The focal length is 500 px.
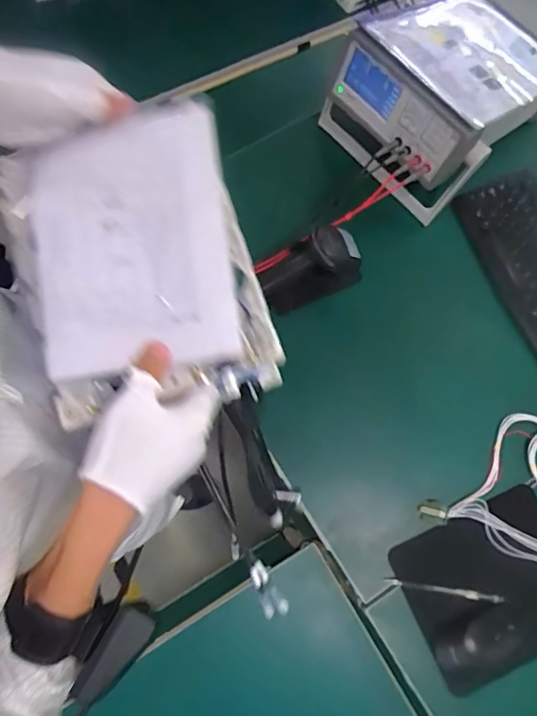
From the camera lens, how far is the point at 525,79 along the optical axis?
708 millimetres

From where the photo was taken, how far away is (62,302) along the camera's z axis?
0.385m

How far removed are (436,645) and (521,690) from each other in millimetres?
120

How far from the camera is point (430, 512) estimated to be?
0.691 metres

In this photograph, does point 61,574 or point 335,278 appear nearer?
point 61,574

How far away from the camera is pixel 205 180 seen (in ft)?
1.310

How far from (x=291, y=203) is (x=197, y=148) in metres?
0.416

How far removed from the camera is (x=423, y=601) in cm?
65.9

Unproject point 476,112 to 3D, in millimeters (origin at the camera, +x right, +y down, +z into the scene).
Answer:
(276, -326, 659)

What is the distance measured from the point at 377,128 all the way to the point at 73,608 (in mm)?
715

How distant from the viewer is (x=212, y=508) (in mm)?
1318

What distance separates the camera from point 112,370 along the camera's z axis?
378mm

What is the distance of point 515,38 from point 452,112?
301 mm

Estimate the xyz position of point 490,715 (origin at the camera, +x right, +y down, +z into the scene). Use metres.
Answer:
(0.281, 0.452, 0.627)

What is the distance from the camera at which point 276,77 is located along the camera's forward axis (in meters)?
1.156

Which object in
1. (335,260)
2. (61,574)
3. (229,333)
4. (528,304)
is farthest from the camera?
(528,304)

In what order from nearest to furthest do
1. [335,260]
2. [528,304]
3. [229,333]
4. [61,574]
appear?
[61,574] → [229,333] → [335,260] → [528,304]

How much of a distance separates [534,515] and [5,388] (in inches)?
27.22

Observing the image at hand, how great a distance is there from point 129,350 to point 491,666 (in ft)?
2.031

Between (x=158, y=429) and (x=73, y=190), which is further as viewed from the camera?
(x=73, y=190)

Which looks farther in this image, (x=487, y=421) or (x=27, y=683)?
(x=487, y=421)

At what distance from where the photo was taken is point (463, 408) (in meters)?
0.752

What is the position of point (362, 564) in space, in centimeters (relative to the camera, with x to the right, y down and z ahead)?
(12.9, 28.3, 67.8)
